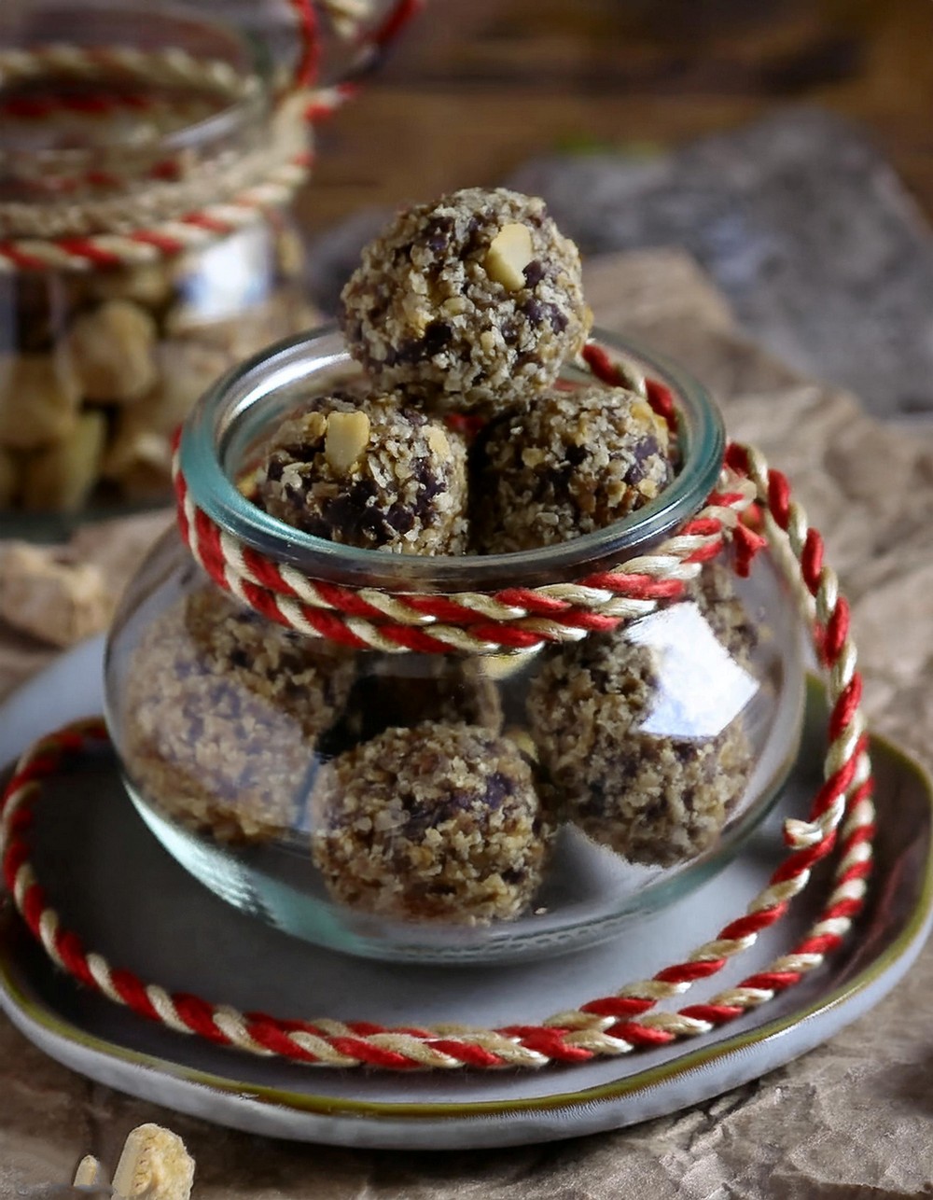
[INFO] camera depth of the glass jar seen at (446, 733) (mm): 376
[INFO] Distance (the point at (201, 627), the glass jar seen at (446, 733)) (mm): 46
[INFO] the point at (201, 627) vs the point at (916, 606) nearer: point at (201, 627)
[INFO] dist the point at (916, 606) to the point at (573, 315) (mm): 167
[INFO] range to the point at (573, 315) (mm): 387
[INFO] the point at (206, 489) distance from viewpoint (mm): 389
